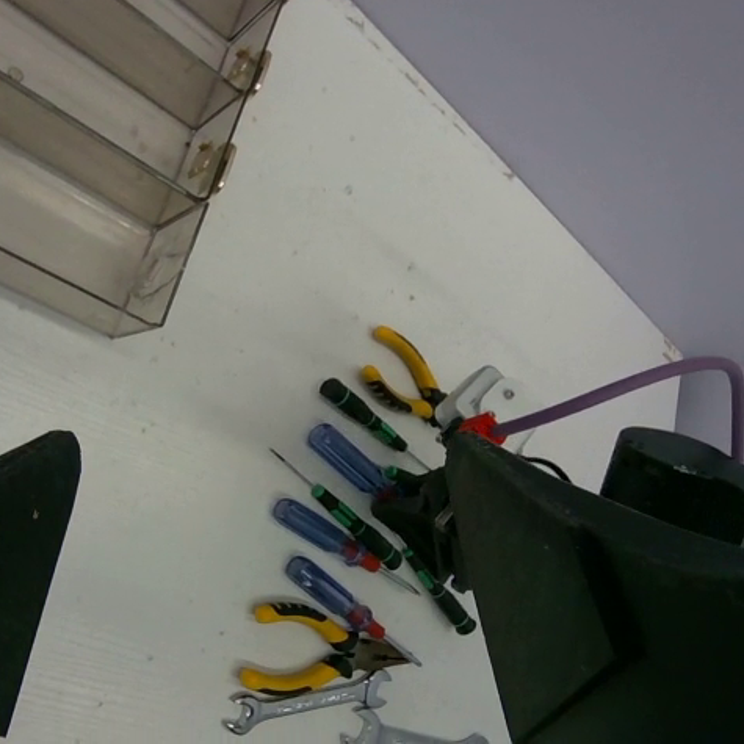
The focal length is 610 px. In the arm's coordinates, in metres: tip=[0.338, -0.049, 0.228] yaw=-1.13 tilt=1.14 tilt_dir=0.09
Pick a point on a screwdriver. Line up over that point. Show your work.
Screwdriver: at (292, 512)
Where the gripper would land: (20, 454)
Offset right in the image: about 0.179 m
Offset up in the image: about -0.040 m
Image right, in the arm's axes = (cos(yaw), sin(yaw)) = (cos(-1.13), sin(-1.13)) = (0.427, -0.904)
Image up, in the arm's axes = (-sin(yaw), cos(yaw)) = (0.904, 0.427)
Move = offset right * image right + offset up * image up = 0.179 * (0.427, -0.904) + (-0.040) * (0.904, 0.427) = (0.040, -0.179) m
Goal = tip + move = (0.338, -0.049) + (0.040, -0.179) = (0.378, -0.228) m
Distance to move = sqrt(0.040^2 + (-0.179)^2) = 0.183 m
Already lined up (within 0.02 m)? 0.183 >= 0.02, so no
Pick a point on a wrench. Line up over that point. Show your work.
Wrench: at (257, 711)
Where the gripper would land: (20, 454)
Offset right in the image: about 0.159 m
Offset up in the image: about -0.170 m
Image right, in the arm's axes = (cos(yaw), sin(yaw)) = (cos(-1.13), sin(-1.13)) = (0.427, -0.904)
Image up, in the arm's axes = (-sin(yaw), cos(yaw)) = (0.904, 0.427)
Move = offset right * image right + offset up * image up = 0.159 * (0.427, -0.904) + (-0.170) * (0.904, 0.427) = (-0.086, -0.216) m
Goal = tip + move = (0.338, -0.049) + (-0.086, -0.216) = (0.252, -0.265) m
Distance to move = sqrt((-0.086)^2 + (-0.216)^2) = 0.232 m
Already lined up (within 0.02 m)? 0.232 >= 0.02, so no
